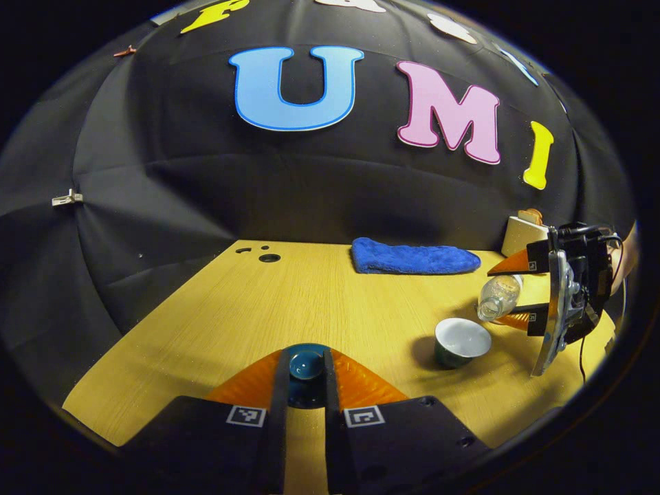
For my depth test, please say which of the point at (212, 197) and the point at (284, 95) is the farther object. Looks like the point at (212, 197).
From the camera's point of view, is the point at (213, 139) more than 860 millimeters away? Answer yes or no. no
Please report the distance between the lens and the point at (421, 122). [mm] 441 millimeters.
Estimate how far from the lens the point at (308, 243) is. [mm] Depth: 649 millimeters.
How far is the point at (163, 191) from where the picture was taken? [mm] It's about 475 millimeters away.
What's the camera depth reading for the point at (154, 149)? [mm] I'd say 410 millimeters.
